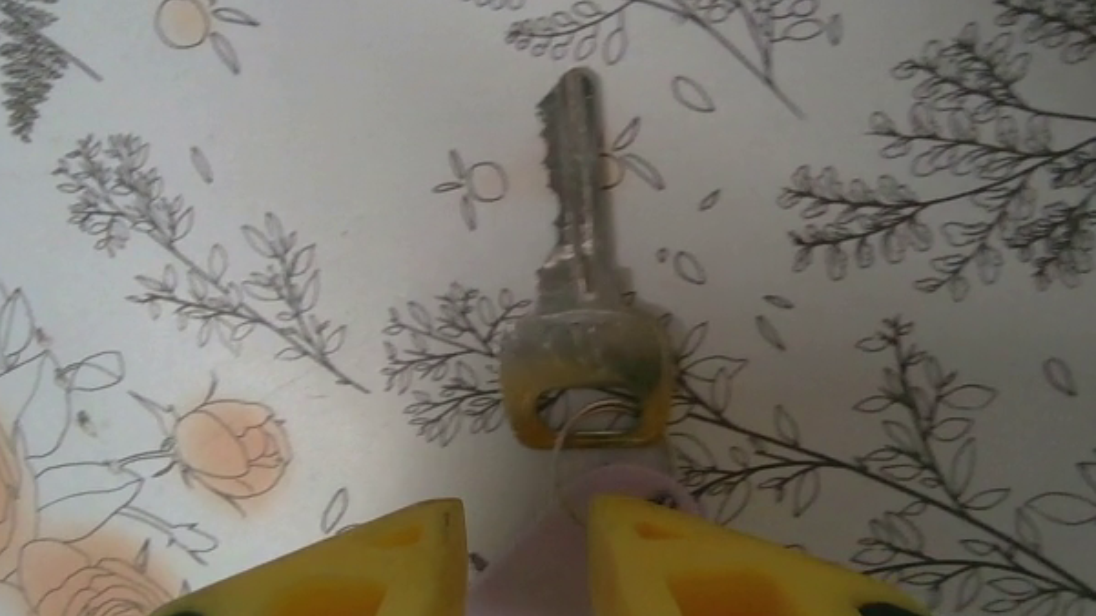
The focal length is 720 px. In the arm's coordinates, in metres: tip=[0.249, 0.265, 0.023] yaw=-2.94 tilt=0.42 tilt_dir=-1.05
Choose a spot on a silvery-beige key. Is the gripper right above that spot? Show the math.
Silvery-beige key: pixel (582, 339)
Spot straight below the gripper: (536, 498)
Offset right in the image: about 0.008 m
Offset up in the image: about 0.023 m
Image right, in the arm's axes = (cos(yaw), sin(yaw)) = (cos(-2.94), sin(-2.94)) = (-0.980, -0.200)
Image up, in the arm's axes = (-sin(yaw), cos(yaw)) = (0.200, -0.980)
Move = offset right * image right + offset up * image up = 0.008 * (-0.980, -0.200) + 0.023 * (0.200, -0.980) = (-0.003, -0.024) m
Target = tip + move = (0.249, 0.265) + (-0.003, -0.024) = (0.246, 0.241) m
Length of the move = sqrt((-0.003)^2 + (-0.024)^2) = 0.024 m
Lined up (within 0.02 m)? 0.024 >= 0.02, so no
